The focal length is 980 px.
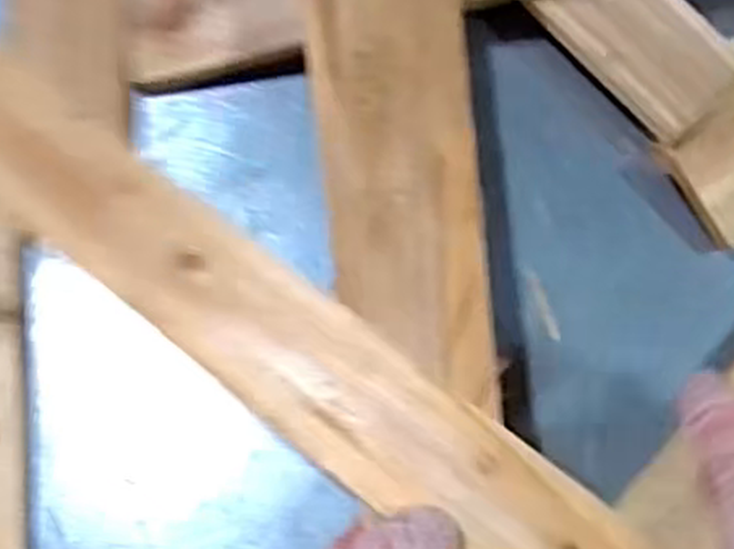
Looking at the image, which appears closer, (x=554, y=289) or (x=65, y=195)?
(x=65, y=195)

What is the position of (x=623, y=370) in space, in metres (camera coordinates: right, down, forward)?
(0.139, 0.052, 0.521)

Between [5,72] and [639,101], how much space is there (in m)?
0.320

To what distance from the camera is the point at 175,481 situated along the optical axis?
51.4 cm

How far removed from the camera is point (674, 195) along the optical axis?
0.547m

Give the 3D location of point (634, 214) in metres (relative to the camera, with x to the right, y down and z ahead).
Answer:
(0.150, -0.033, 0.548)

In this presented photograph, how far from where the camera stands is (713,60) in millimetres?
533

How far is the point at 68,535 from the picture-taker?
50.3 cm

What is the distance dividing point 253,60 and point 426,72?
134mm

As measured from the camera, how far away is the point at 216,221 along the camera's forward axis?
0.436 m

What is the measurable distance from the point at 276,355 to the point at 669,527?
0.690 ft

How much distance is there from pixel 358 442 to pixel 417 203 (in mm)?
118

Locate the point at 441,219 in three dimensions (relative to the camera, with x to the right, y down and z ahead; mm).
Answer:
(35, -24, 450)

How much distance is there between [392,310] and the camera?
17.07 inches

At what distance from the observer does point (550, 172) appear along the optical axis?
0.556 meters

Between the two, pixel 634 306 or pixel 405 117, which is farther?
pixel 634 306

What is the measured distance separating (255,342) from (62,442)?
0.164m

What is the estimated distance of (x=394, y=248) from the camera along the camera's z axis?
0.442 metres

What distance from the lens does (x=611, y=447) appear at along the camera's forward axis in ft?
1.678

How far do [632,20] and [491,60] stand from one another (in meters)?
0.080
